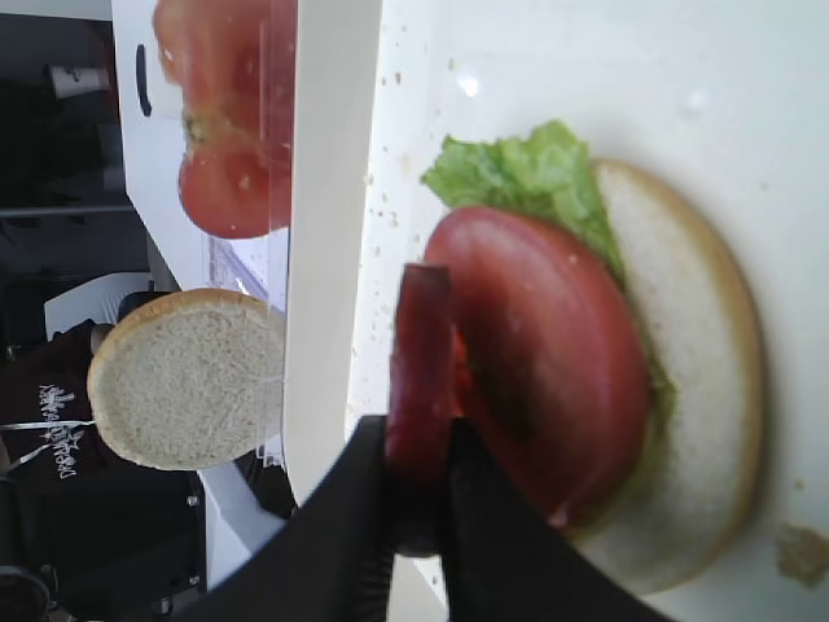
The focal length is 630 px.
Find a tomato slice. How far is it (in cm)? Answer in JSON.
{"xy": [557, 402], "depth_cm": 11.1}
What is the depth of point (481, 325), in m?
0.13
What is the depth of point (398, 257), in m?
0.21
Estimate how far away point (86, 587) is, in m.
0.39
